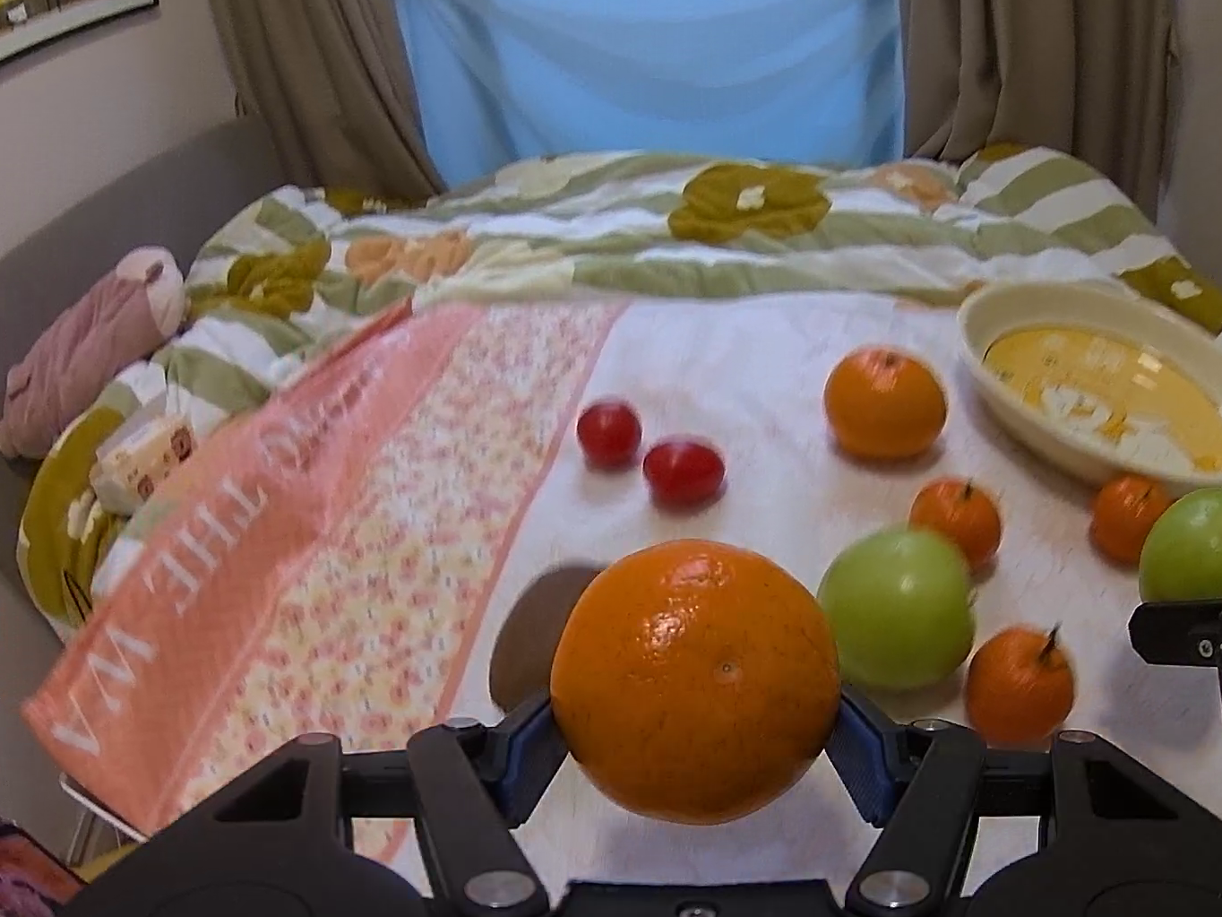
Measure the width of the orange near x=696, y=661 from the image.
Approx. 5.5 cm

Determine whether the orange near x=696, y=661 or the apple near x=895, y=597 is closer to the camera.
The orange

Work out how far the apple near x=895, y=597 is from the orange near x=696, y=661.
Approx. 10.3 cm

